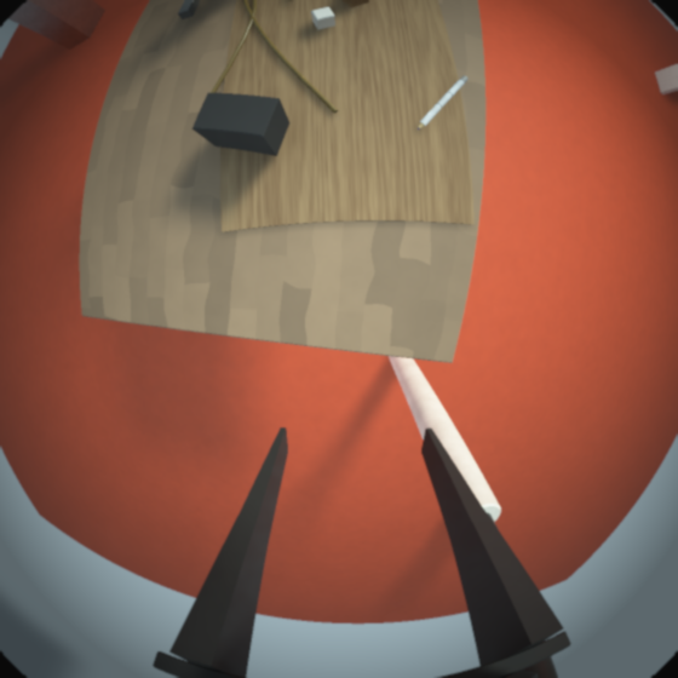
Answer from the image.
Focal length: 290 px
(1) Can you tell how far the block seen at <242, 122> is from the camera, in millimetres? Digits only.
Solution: 203
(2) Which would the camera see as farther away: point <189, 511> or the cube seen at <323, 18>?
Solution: point <189, 511>
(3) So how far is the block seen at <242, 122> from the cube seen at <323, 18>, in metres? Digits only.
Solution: 0.200
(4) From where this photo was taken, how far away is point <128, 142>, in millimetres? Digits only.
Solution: 252
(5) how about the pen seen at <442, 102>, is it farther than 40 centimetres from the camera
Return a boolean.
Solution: false
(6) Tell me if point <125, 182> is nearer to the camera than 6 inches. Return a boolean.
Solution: false
